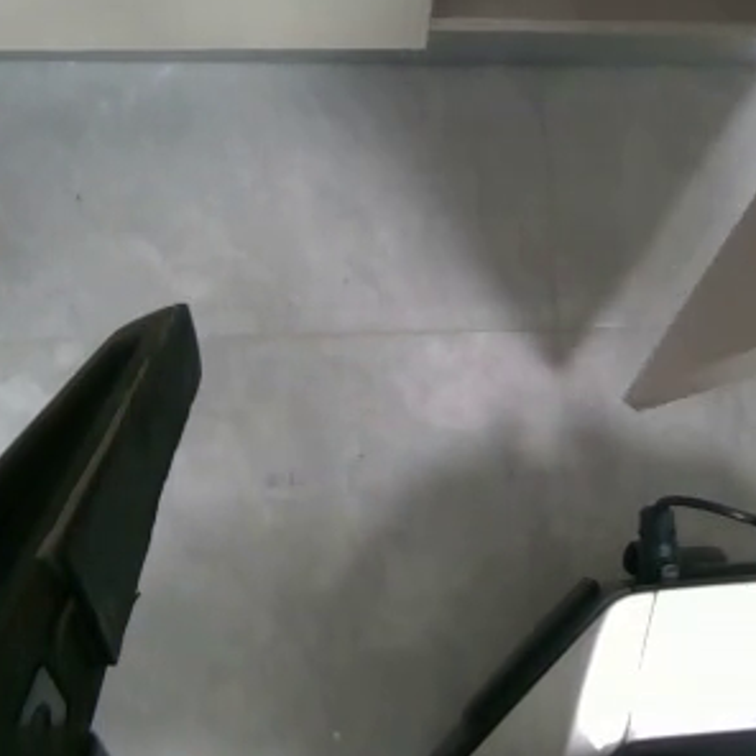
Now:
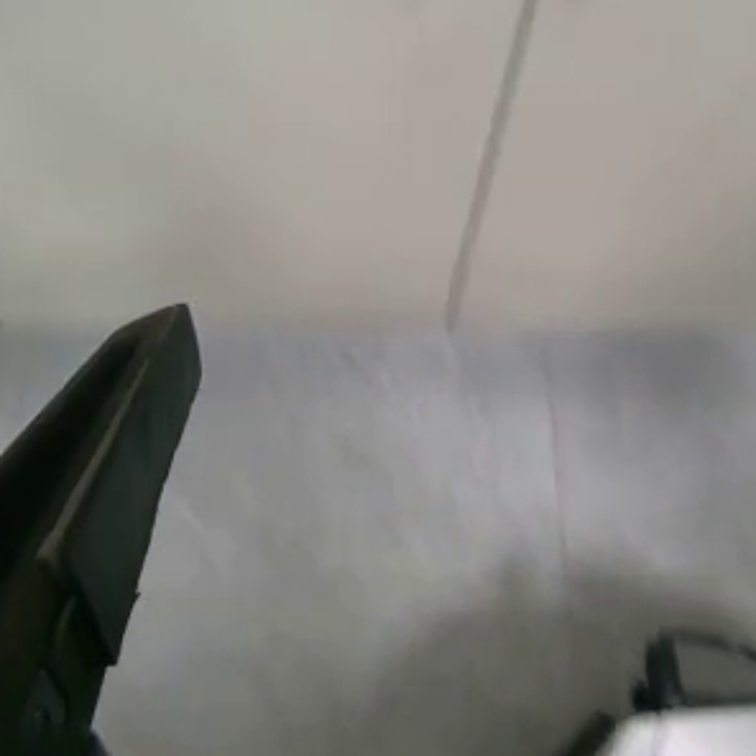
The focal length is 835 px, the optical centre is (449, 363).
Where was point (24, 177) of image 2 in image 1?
out of view
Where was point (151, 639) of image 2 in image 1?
hidden
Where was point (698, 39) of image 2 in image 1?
out of view
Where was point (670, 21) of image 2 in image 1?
out of view
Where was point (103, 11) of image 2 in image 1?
out of view
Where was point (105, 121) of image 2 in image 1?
out of view
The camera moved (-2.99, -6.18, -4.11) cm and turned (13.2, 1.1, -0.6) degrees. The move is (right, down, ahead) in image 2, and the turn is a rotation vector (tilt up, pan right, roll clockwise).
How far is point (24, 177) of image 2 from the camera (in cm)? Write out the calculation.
Match in image 1: out of view, so can't triangulate
Depth by eye ≈ 54.3 cm
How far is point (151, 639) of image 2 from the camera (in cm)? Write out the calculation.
Match in image 1: hidden, so can't triangulate
Depth by eye ≈ 77.5 cm
